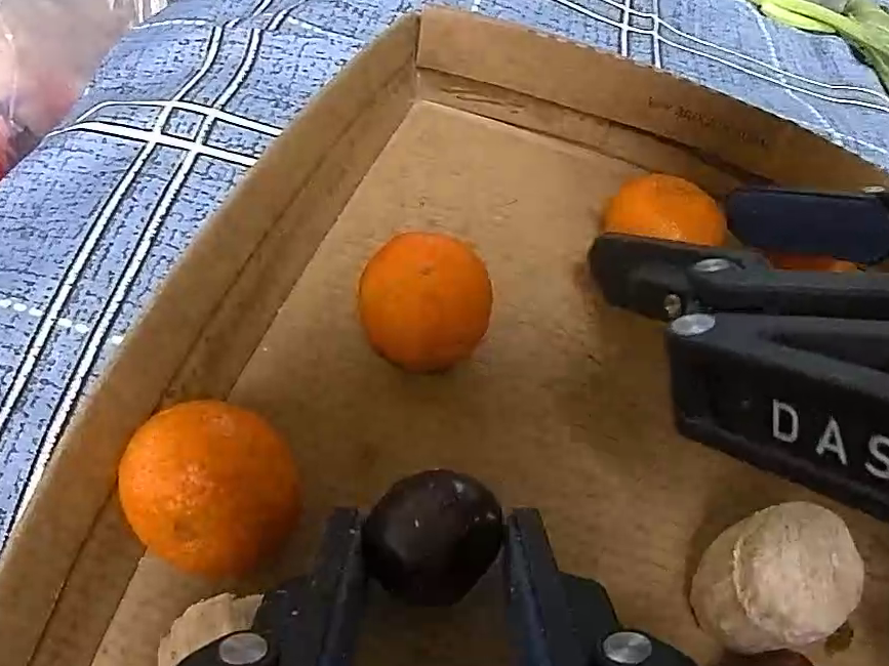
Vertical direction in the photo, the dark round fruit at x=435, y=539 to the open cardboard box at x=255, y=247: up.
Moving the dark round fruit at x=435, y=539 over to the open cardboard box at x=255, y=247 requires a horizontal shift in the frame to the left.
